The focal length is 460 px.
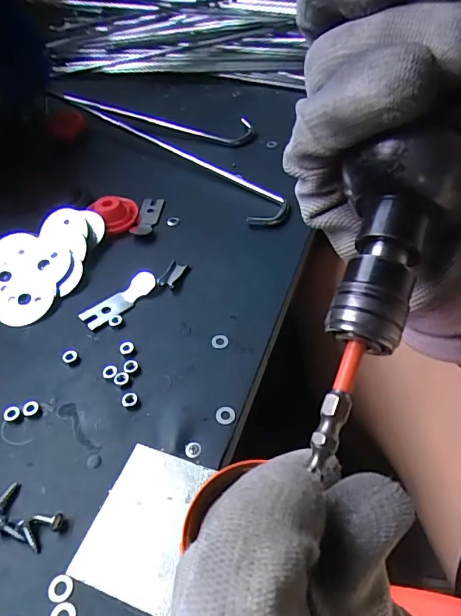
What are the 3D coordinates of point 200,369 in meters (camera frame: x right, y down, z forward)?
(-0.021, 0.042, 0.315)

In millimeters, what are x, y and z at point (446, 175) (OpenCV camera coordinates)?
(53, -33, 112)

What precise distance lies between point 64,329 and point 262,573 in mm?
307

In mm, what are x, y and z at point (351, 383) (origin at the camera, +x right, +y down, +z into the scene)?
(30, 19, 112)

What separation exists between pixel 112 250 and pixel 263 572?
36.3 cm

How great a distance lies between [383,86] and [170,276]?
28.6 cm

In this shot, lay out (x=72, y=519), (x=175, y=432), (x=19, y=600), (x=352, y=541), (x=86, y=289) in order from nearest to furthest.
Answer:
1. (x=352, y=541)
2. (x=19, y=600)
3. (x=72, y=519)
4. (x=175, y=432)
5. (x=86, y=289)

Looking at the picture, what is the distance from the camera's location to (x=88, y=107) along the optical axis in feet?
1.77

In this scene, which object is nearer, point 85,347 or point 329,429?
point 329,429

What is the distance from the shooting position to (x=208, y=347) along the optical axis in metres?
0.33

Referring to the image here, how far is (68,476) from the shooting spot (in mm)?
268

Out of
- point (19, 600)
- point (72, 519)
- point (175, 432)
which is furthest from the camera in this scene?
point (175, 432)

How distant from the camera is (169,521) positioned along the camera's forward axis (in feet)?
0.79

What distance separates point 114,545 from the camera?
237 mm

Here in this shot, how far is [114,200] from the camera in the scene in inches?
16.47

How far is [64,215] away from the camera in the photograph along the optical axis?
1.298ft

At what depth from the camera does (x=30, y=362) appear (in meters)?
0.33

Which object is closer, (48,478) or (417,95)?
(417,95)

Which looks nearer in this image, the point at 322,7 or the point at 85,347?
the point at 322,7

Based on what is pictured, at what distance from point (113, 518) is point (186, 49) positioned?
0.60m

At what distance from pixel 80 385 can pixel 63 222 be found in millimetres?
158

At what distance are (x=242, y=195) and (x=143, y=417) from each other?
0.25 metres

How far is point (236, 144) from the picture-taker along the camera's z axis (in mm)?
512
